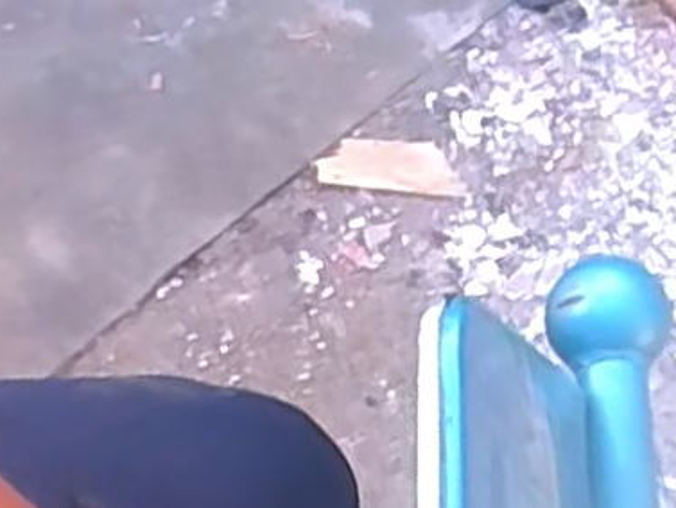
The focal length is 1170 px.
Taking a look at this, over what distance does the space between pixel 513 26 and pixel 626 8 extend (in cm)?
12.9

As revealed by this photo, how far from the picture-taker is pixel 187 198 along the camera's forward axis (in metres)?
1.222

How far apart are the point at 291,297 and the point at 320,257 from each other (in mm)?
52

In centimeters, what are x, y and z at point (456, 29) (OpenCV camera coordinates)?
(13.1, -24.9, 129.6)

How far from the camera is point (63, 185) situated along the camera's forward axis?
1.251 m

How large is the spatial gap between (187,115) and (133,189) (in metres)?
0.106

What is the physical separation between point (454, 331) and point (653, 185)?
3.103 ft

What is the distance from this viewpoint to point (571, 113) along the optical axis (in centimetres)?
126.2

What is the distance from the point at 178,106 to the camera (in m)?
1.270

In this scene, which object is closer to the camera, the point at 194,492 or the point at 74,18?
the point at 194,492

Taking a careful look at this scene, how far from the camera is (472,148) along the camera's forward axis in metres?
1.245

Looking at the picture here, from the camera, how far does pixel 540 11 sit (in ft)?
4.295

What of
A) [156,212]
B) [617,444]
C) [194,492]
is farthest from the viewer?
[156,212]

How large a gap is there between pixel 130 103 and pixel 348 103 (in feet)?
0.781

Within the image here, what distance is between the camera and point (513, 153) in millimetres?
1240

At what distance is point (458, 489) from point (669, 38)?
1.075 m

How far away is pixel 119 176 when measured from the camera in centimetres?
123.9

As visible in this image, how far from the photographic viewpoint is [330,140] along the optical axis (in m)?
1.256

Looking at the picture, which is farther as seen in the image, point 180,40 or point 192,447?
point 180,40

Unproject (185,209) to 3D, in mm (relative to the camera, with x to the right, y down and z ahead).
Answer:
(-158, -47, 1217)

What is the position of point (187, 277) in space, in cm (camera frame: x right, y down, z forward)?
(-15.3, 2.4, 119.0)

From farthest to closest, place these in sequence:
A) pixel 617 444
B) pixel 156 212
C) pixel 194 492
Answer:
pixel 156 212 → pixel 617 444 → pixel 194 492

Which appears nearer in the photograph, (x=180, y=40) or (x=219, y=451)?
(x=219, y=451)
